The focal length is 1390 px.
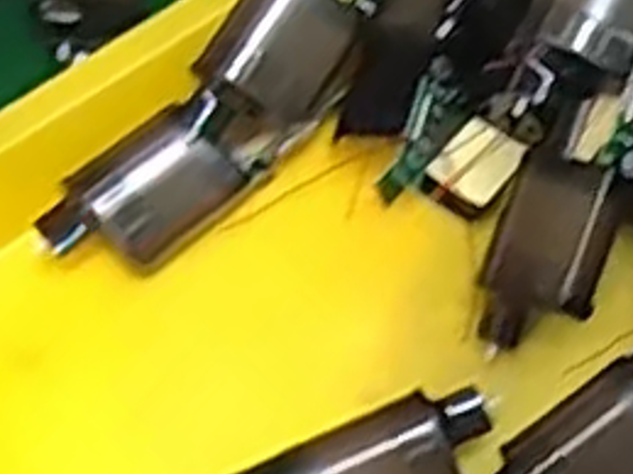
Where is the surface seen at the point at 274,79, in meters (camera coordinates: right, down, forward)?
(-0.012, -0.048, 0.425)

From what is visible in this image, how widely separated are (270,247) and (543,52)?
105 millimetres

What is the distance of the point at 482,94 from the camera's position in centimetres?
43.7

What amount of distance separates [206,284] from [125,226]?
0.031 metres

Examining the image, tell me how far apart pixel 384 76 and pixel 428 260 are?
0.197ft

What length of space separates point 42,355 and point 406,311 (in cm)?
10.8

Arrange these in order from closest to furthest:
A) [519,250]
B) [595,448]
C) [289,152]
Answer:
[595,448]
[519,250]
[289,152]

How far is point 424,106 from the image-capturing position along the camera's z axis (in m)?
0.426

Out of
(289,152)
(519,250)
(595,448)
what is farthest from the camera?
(289,152)

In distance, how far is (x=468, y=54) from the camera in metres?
0.433

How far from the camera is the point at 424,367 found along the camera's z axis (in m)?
0.408

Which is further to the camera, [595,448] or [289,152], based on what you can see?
[289,152]

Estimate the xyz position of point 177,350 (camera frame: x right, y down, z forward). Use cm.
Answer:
(-4.1, 3.4, 42.6)

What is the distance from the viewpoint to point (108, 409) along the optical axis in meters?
0.418

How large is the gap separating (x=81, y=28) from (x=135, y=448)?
165mm

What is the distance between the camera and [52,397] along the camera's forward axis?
0.421m

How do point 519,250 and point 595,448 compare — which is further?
point 519,250

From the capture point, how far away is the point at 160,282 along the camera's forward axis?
434mm

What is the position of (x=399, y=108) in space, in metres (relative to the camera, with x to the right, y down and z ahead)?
(0.026, -0.040, 0.431)

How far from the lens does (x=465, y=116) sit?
0.441m

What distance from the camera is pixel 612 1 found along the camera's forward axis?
15.40 inches

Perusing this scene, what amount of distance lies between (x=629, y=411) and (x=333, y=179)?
0.423 feet

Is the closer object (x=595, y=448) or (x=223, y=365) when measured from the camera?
(x=595, y=448)
